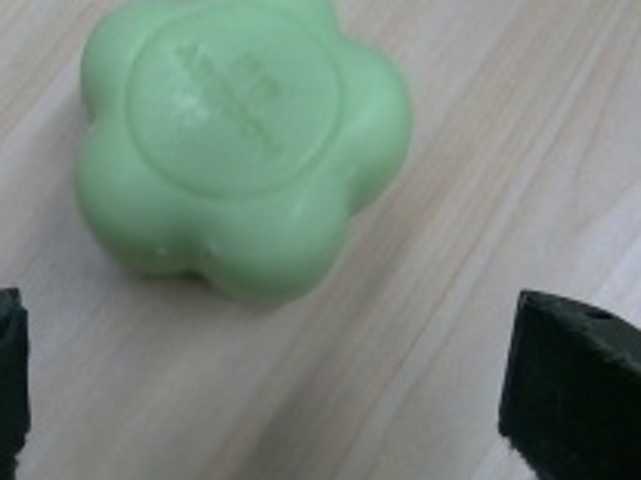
How far from the camera would you say pixel <527, 1> is? Give it in centimeters.
17.3 cm.
How far does the camera sit from pixel <577, 32>? Give it in centimeters.
17.1 cm.
Is pixel <1, 317> in excess of 16 cm from the lens? Answer yes or no.
No.
is pixel <72, 459> further away than 9 cm from cam
Answer yes or no.
Yes.
Please verify whether the lens is less than 30 cm from pixel <469, 261>. Answer yes or no.
Yes.
How far does pixel <187, 23> lie from the point of view of this shot? Give it in centimeters.
12.2 cm.
Based on this photo, what's the distance between pixel <577, 32> and pixel <1, 317>? Give it in centimeters.
14.6 cm.
